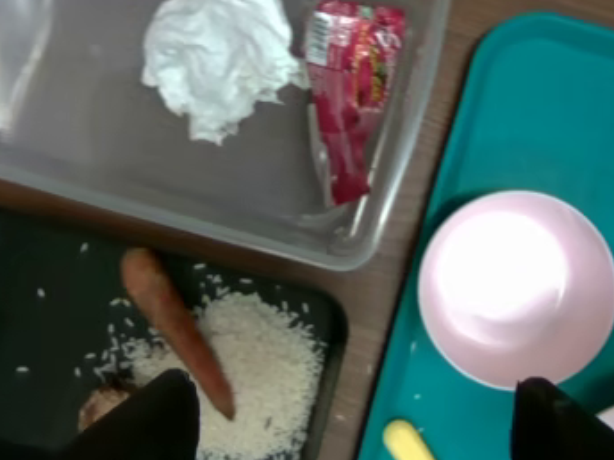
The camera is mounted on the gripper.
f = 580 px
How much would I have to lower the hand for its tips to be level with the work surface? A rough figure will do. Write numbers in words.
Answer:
Three hundred two millimetres
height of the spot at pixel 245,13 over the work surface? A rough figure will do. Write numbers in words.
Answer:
Fifty-three millimetres
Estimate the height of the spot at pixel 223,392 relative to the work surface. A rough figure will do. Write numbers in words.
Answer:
Eighteen millimetres
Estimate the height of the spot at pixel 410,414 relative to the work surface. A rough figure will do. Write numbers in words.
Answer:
Zero millimetres
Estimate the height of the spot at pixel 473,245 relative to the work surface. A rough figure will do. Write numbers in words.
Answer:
Seventeen millimetres
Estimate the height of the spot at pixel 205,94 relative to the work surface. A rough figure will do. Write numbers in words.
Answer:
Forty-five millimetres
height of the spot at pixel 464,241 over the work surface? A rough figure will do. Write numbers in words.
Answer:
Twenty-two millimetres
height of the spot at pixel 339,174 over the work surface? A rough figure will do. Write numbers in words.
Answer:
Forty-six millimetres
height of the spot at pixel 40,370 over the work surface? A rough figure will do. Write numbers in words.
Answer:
Zero millimetres
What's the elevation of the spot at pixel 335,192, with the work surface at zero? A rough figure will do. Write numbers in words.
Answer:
Forty-eight millimetres
